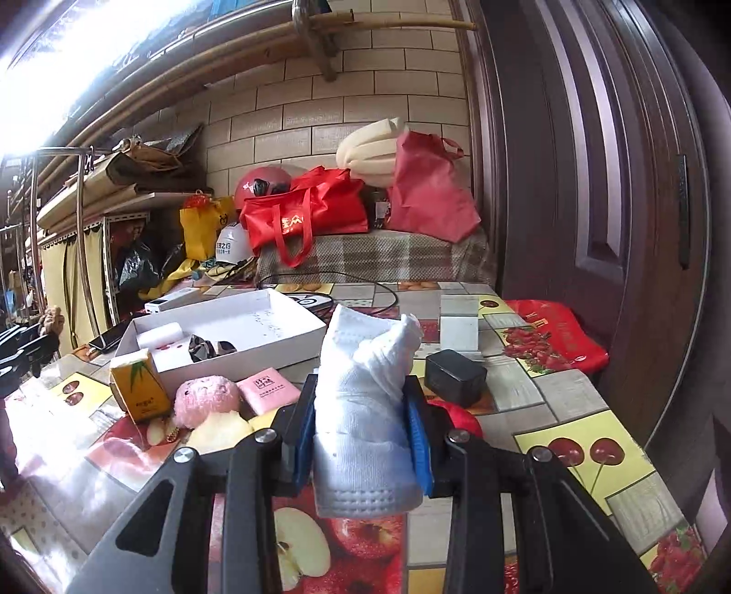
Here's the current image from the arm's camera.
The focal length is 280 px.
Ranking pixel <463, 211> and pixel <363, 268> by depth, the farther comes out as pixel <363, 268>.
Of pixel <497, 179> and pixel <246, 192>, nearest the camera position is pixel <497, 179>.
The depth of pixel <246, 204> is 84.0 centimetres.
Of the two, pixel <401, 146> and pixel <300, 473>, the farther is pixel <401, 146>.
